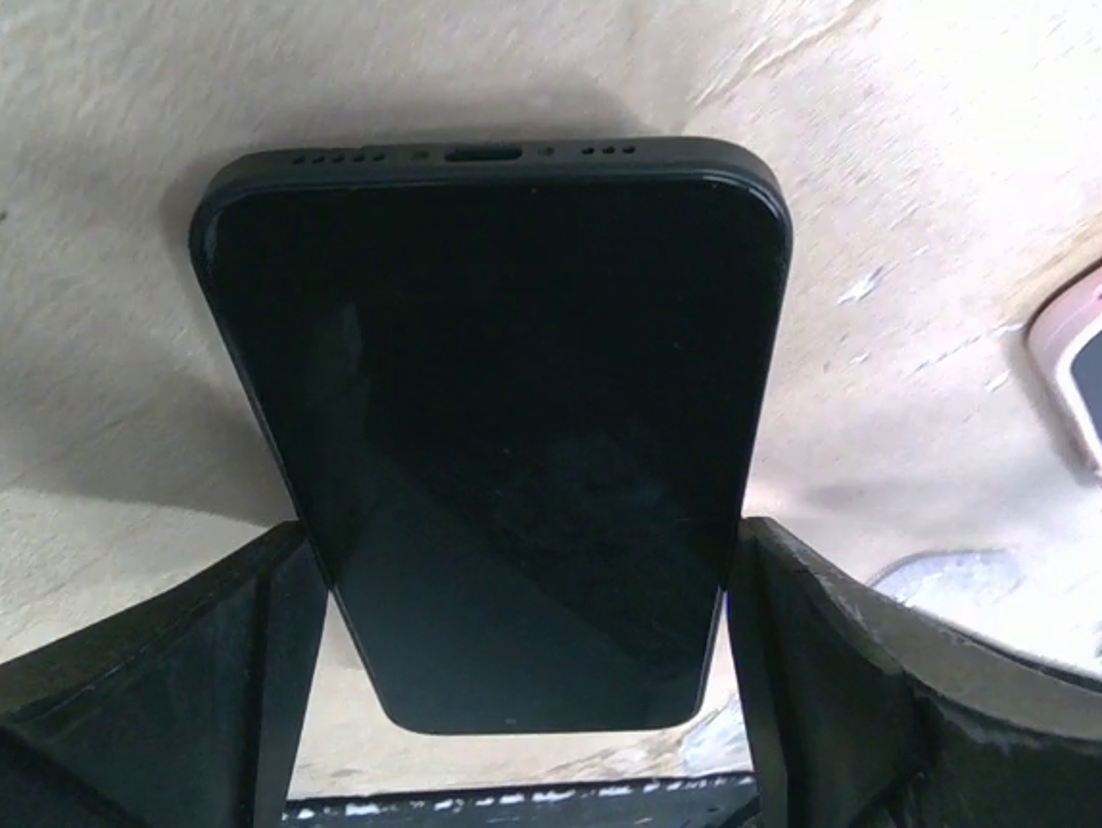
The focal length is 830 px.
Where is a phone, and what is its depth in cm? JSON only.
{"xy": [498, 304], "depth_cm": 9.9}
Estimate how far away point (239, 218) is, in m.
0.09
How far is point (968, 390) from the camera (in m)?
0.20
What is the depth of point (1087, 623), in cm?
45.4
